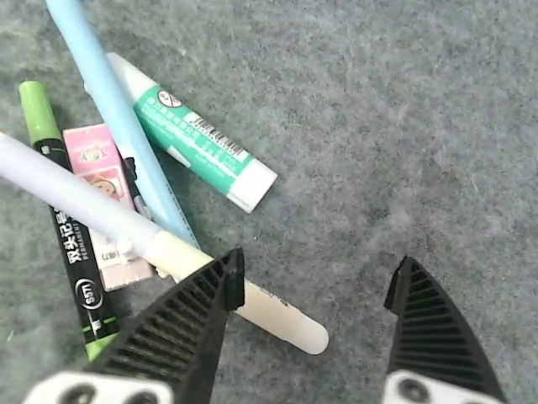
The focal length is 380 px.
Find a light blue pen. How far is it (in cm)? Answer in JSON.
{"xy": [117, 117], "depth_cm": 13.9}
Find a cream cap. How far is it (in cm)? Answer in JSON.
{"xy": [282, 321], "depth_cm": 13.7}
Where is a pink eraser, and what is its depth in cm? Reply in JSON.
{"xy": [97, 177], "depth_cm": 13.4}
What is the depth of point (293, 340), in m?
0.140
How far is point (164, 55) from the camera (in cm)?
16.9
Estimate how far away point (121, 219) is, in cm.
12.4
